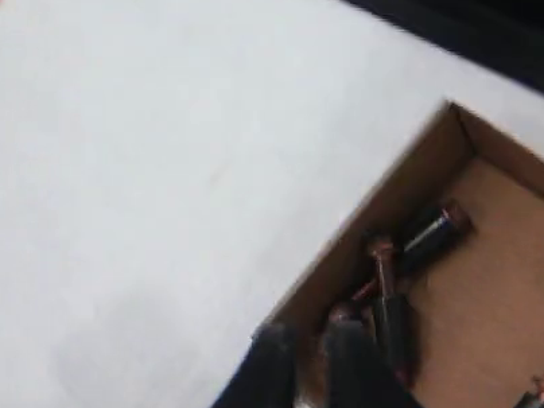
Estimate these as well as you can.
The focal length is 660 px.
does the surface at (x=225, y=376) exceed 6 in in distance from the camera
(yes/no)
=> yes
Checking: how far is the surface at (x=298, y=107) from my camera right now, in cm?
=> 44 cm or so.
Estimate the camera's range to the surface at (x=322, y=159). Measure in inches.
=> The surface at (x=322, y=159) sits about 17 in away.
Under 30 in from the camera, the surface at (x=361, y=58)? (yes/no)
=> yes
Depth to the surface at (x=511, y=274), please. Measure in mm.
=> Maybe 346 mm.
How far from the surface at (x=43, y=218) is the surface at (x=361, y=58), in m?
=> 0.26 m or so.
